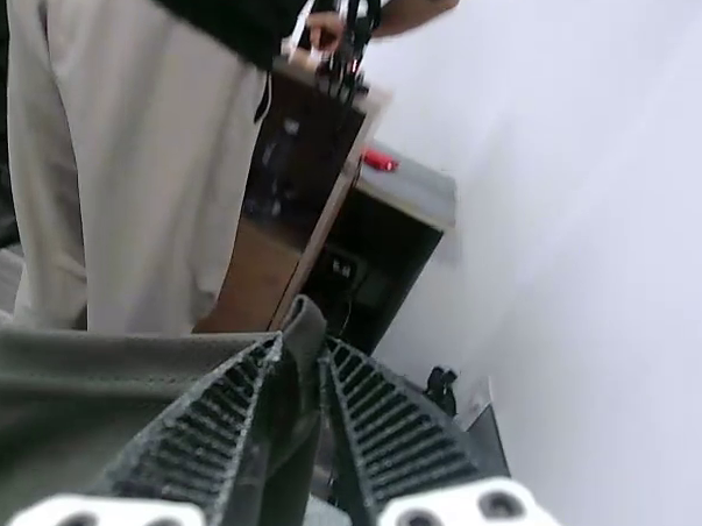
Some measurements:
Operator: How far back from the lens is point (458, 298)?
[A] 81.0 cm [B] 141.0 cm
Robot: [B]
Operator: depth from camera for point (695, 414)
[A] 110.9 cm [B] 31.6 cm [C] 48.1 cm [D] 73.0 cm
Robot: [D]
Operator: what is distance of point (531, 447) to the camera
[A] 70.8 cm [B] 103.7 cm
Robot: [B]
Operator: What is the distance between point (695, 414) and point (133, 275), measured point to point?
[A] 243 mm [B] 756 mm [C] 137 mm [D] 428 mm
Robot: [B]
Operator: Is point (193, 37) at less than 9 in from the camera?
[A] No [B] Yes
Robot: [A]
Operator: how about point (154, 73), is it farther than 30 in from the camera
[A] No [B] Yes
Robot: [A]
